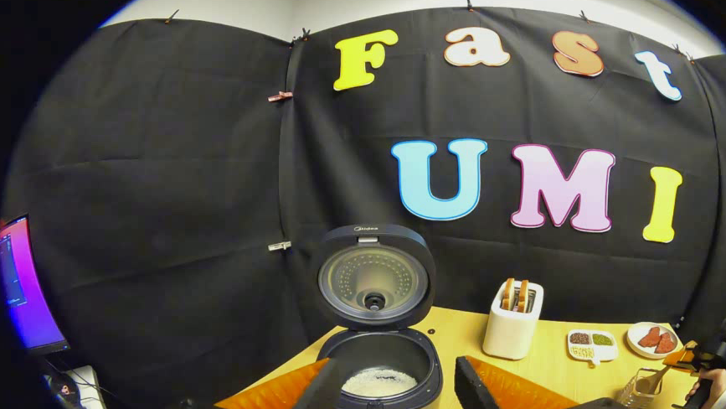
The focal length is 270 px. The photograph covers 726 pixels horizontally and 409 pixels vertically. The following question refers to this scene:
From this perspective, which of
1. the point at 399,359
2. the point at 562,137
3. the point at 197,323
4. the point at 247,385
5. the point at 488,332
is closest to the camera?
the point at 399,359

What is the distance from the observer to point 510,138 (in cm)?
75.6

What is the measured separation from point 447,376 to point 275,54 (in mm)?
1579

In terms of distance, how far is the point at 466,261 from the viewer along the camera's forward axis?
33.89 inches

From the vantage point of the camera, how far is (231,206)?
3.084 ft

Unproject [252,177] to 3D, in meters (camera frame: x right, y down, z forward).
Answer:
(-0.451, -0.136, 1.028)

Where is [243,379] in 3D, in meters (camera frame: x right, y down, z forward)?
(-0.540, 0.781, 0.809)

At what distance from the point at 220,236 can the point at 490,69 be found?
116.4 cm

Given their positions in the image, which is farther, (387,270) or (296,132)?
(296,132)

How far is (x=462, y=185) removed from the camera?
85.0 cm

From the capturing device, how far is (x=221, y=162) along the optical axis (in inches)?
35.70

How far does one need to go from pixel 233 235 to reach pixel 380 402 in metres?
0.849

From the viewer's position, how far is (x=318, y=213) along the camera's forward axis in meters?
1.137

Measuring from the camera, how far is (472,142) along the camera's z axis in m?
0.819

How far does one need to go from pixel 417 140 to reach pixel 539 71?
1.765 ft

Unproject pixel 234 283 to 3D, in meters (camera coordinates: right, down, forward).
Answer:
(-0.503, 0.321, 0.907)

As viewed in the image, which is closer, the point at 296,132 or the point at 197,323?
the point at 197,323

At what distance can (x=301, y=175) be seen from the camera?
115.0cm

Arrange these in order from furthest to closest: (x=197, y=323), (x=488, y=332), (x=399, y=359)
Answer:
(x=197, y=323), (x=488, y=332), (x=399, y=359)

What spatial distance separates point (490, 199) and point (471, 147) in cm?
20.7

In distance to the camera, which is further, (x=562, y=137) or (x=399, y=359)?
(x=562, y=137)

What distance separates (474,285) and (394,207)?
435 millimetres

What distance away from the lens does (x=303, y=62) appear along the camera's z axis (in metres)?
1.132
